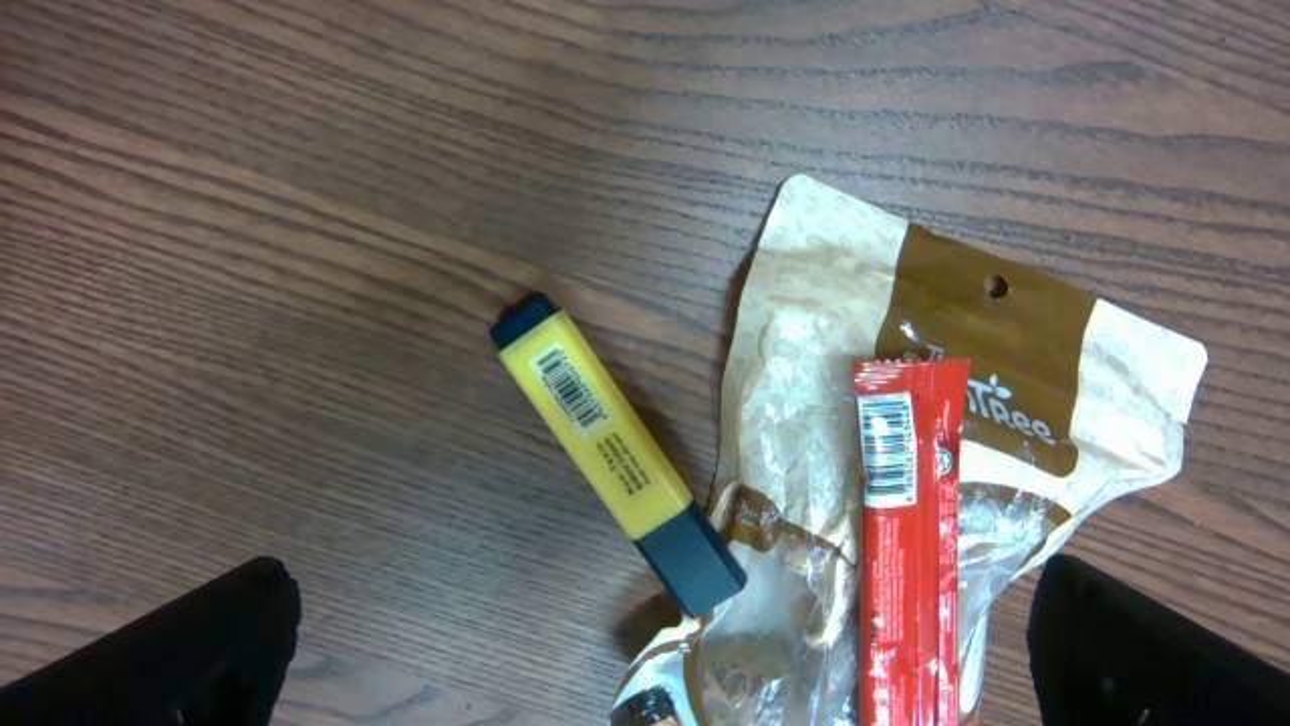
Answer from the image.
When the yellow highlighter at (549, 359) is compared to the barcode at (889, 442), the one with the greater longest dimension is the yellow highlighter.
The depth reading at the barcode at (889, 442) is 19 cm.
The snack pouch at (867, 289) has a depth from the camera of 21 cm.
